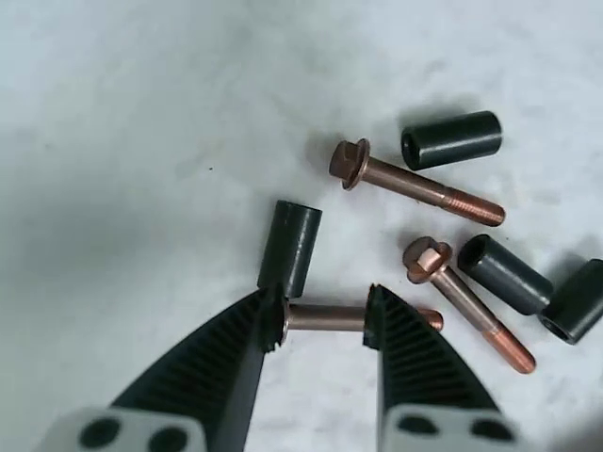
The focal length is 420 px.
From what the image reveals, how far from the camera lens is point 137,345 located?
0.525 ft

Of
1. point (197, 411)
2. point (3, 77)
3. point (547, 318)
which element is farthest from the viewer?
point (547, 318)

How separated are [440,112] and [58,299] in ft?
0.524

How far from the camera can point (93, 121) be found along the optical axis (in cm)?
15.1

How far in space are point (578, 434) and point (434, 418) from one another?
160 mm

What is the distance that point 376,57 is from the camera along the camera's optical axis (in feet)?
0.532

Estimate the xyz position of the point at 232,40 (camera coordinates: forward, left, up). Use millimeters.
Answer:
(155, 29, 68)

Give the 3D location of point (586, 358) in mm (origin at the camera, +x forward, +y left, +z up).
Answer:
(185, -120, -57)

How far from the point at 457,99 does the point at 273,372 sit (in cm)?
13.0

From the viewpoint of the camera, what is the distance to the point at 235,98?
0.515 ft

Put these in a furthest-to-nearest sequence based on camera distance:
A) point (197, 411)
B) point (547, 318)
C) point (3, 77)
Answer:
point (547, 318)
point (3, 77)
point (197, 411)

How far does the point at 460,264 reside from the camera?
169mm

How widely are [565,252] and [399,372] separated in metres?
0.126

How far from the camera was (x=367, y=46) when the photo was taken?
0.162 m

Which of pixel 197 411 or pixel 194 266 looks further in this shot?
pixel 194 266

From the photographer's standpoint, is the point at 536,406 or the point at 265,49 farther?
the point at 536,406

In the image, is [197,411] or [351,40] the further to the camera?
[351,40]

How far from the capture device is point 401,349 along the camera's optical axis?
100mm

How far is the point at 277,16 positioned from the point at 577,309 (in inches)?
6.30

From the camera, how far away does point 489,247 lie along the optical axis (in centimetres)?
16.0

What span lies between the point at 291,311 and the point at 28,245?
0.097 m

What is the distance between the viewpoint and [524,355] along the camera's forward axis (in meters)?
0.173

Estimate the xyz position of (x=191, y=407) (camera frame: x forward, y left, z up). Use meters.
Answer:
(0.082, 0.023, -0.035)
